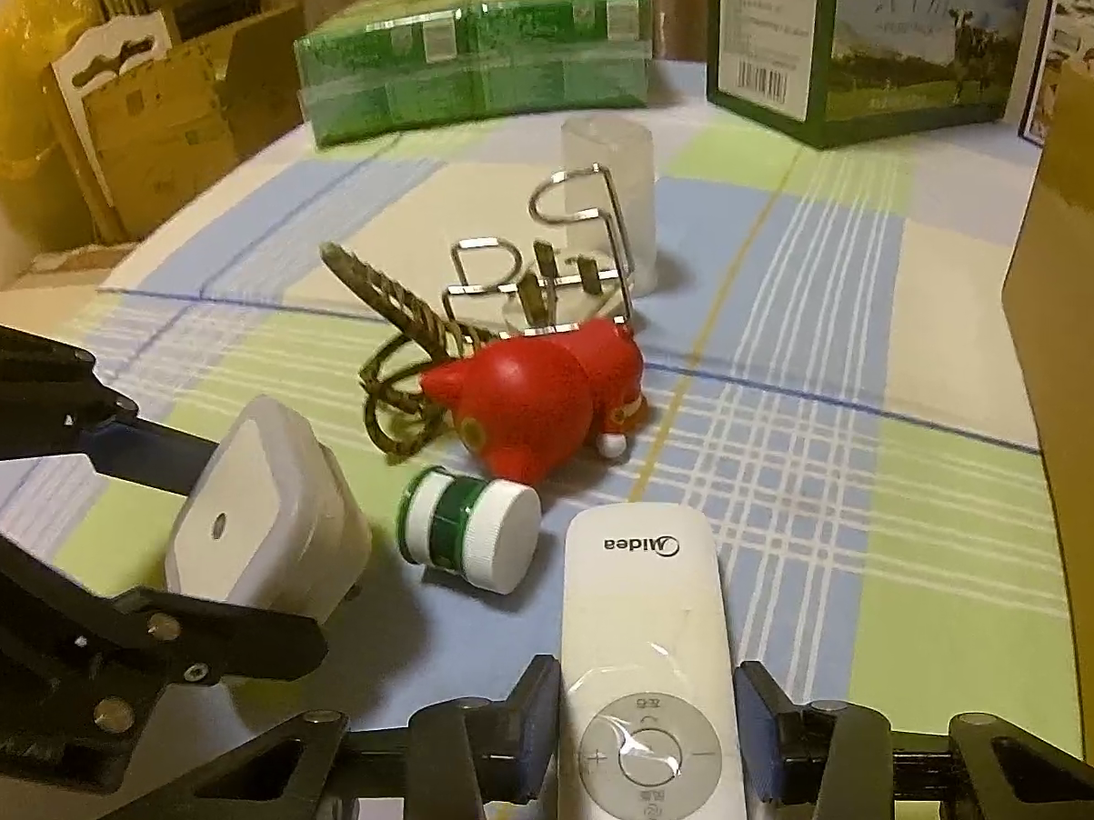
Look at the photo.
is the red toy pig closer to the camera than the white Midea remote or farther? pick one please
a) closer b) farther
b
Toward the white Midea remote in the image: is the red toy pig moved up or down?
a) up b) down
b
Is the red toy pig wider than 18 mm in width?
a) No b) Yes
b
